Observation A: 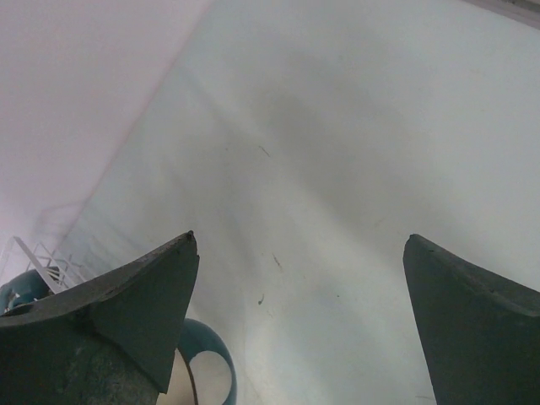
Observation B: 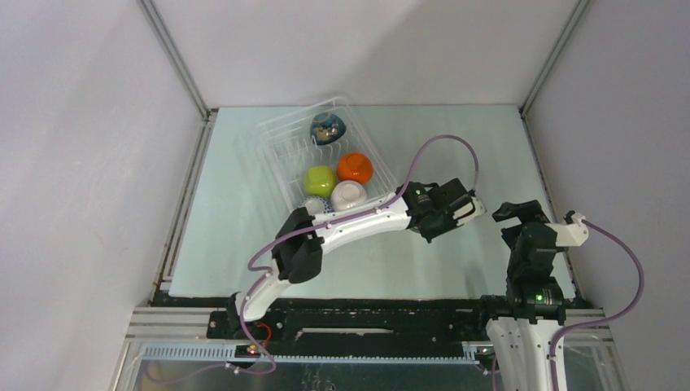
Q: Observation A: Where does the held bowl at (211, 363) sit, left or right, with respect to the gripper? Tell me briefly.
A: For alignment with the held bowl at (211, 363), the direction of travel is left.
